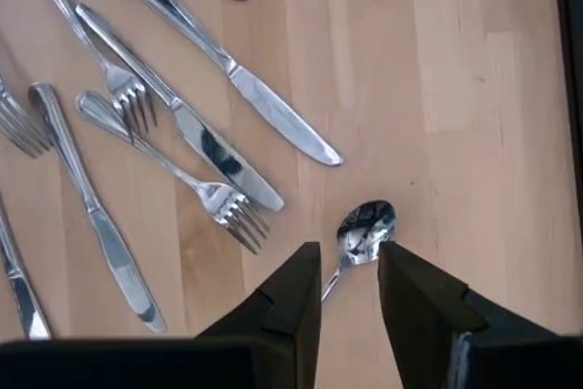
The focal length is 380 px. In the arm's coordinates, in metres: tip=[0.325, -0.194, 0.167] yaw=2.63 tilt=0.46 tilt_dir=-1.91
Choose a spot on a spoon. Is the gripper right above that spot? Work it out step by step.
Spoon: pixel (362, 230)
Going straight down, the gripper lands at: (346, 246)
Gap right in the picture ≈ 0.012 m
Gap up in the picture ≈ 0.012 m
Picture right, in the arm's axes = (cos(yaw), sin(yaw)) = (cos(2.63), sin(2.63)) = (-0.872, 0.490)
Picture up, in the arm's axes = (-sin(yaw), cos(yaw)) = (-0.490, -0.872)
Move = gap right × picture right + gap up × picture up = 0.012 × (-0.872, 0.490) + 0.012 × (-0.490, -0.872) = (-0.016, -0.005) m
Goal = tip + move = (0.325, -0.194) + (-0.016, -0.005) = (0.309, -0.199) m
Distance to move = √((-0.016)² + (-0.005)²) = 0.017 m
Lined up (within 0.02 m)? 0.017 < 0.02, so yes
